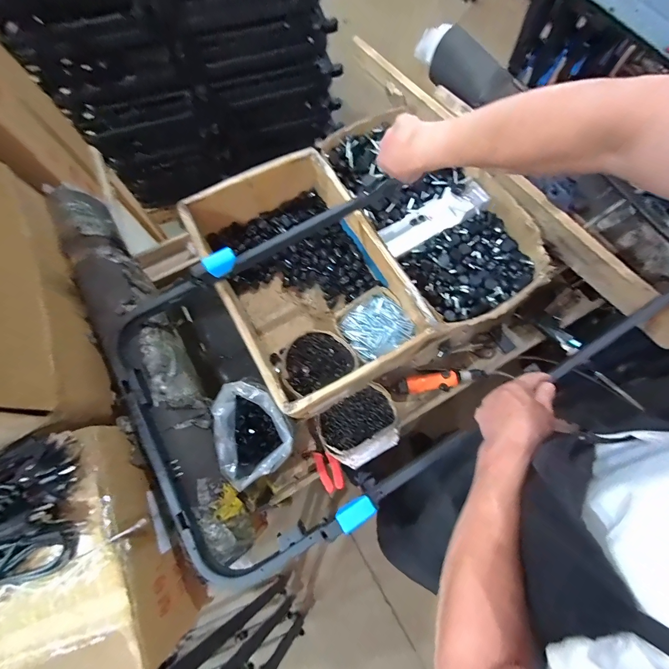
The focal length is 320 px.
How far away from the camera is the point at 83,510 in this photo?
0.44 meters

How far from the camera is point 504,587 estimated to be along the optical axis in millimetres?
312

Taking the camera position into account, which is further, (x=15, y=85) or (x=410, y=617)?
(x=410, y=617)

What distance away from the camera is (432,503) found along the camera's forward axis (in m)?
0.66

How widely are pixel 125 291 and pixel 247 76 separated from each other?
3.341 feet

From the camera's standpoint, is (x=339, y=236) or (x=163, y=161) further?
(x=163, y=161)

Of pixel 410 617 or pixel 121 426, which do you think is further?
pixel 410 617

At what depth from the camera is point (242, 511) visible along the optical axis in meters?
0.56

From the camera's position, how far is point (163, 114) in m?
1.19

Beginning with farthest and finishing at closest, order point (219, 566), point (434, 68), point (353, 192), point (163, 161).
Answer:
point (163, 161)
point (434, 68)
point (353, 192)
point (219, 566)

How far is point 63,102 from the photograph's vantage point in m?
1.13

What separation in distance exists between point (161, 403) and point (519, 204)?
864 mm

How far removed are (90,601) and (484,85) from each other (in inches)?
51.32

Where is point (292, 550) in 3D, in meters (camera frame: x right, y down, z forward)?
(-0.063, 0.322, 0.471)

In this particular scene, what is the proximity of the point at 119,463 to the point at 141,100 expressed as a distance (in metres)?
1.28

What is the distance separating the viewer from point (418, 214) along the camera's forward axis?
80.8cm

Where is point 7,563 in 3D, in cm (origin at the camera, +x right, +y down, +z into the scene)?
(-42.9, 30.0, 41.6)

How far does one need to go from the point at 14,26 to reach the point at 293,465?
153.0 cm

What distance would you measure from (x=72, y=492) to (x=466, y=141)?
701mm

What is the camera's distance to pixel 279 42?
1102 millimetres

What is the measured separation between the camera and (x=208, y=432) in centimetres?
58.8

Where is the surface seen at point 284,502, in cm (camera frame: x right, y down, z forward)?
(-11.4, 38.5, 72.7)

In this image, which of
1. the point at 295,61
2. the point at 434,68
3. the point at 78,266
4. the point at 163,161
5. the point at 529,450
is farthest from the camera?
the point at 163,161
